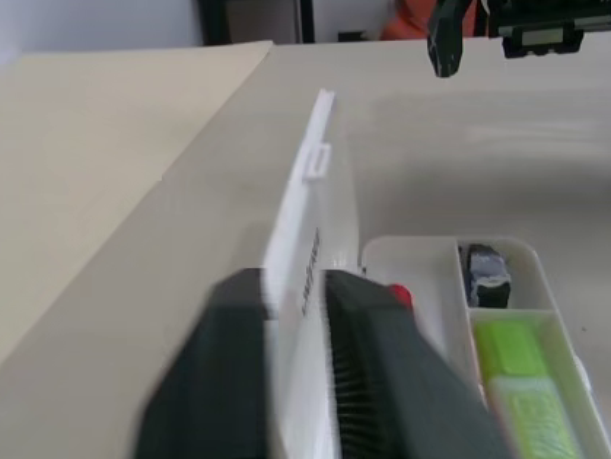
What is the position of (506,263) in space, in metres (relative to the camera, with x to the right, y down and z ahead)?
(0.100, 0.017, 0.297)

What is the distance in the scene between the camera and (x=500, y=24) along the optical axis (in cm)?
31.3

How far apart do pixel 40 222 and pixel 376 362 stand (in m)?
0.373

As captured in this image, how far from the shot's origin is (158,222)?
14.88 inches

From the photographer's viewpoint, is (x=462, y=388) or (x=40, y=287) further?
(x=40, y=287)

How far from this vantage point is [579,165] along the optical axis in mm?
402

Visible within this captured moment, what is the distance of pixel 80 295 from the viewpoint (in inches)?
12.43

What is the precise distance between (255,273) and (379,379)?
0.110 ft

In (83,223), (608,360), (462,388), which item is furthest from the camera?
(83,223)

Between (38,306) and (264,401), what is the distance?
28.5 centimetres

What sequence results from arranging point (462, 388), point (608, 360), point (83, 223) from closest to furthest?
point (462, 388), point (608, 360), point (83, 223)

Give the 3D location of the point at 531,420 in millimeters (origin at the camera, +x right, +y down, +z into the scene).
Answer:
(78, 66, 203)

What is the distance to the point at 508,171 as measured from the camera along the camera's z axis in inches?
15.72

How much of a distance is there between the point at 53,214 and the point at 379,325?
37.0 centimetres

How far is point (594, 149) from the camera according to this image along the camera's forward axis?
0.422 meters

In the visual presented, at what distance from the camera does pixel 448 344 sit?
25.5cm

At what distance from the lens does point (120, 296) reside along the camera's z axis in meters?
0.313

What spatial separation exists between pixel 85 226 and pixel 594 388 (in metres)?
0.307

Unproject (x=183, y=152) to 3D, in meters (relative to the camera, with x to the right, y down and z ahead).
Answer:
(-0.102, -0.064, 0.472)

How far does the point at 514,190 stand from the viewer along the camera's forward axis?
377mm

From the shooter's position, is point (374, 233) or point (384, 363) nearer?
point (384, 363)

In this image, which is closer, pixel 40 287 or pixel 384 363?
pixel 384 363

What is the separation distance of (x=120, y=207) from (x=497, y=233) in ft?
0.814
